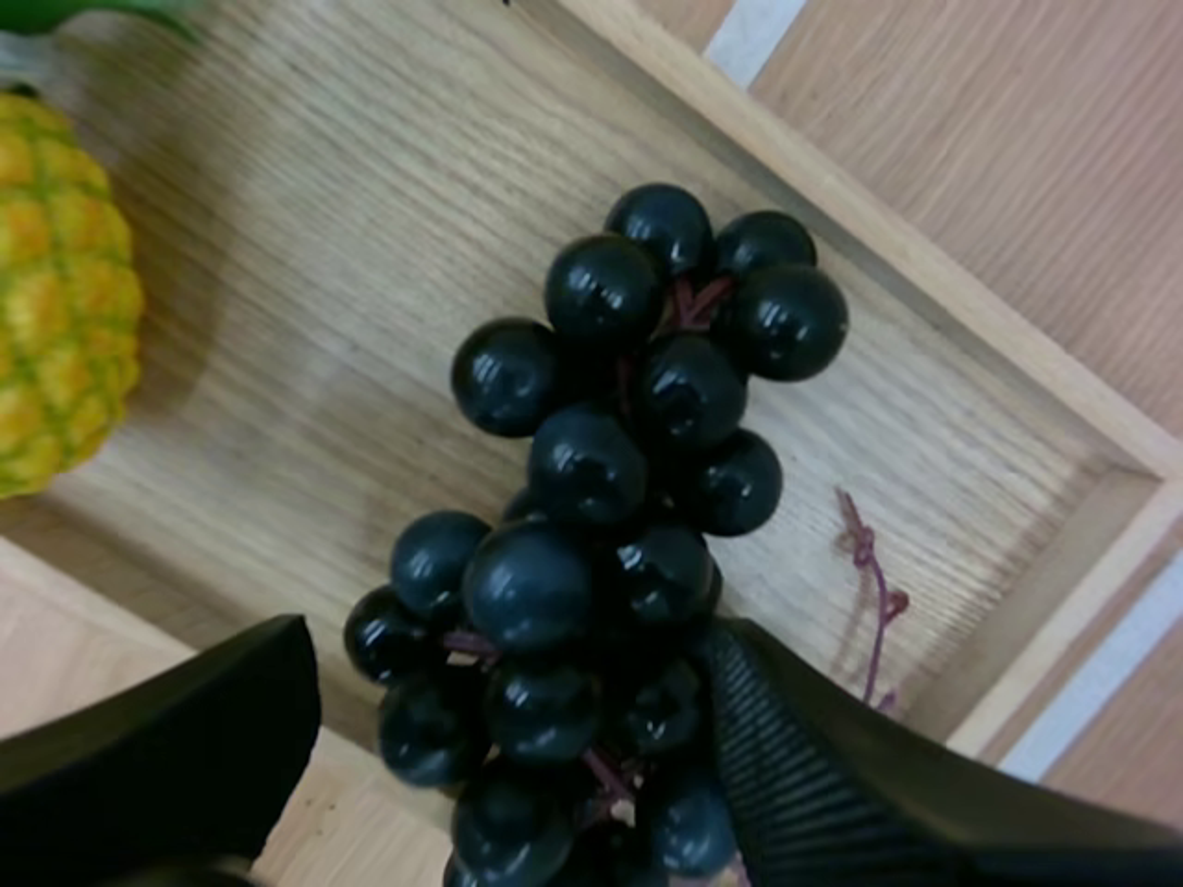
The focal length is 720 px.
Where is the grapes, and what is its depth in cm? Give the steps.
Position in the image: (610, 472)
Edge pixels: (531, 454), (647, 476)
Apparent size = √((647 - 531)² + (476 - 454)²) = 118 px
True size ≈ 1.9 cm
Distance = focal length · true size / apparent size = 720 · 1.9 / 118 = 11.6 cm
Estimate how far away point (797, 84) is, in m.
0.152
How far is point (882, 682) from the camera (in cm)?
17.3
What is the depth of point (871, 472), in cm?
16.2
